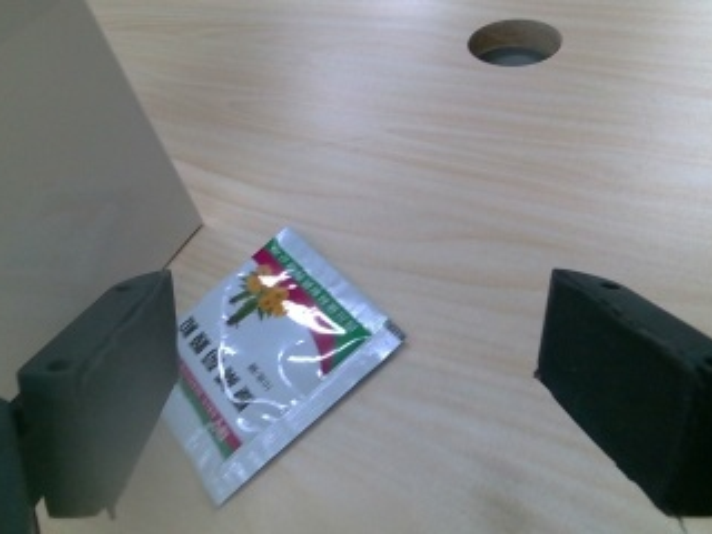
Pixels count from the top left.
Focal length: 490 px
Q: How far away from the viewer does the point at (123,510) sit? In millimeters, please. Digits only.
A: 150
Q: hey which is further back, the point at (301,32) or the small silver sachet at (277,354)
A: point at (301,32)
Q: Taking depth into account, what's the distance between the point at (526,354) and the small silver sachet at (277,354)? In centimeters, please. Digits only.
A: 8.5
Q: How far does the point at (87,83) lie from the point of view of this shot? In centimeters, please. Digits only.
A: 15.2
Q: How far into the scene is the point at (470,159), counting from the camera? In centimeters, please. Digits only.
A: 22.5
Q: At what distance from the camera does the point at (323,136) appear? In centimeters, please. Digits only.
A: 24.9
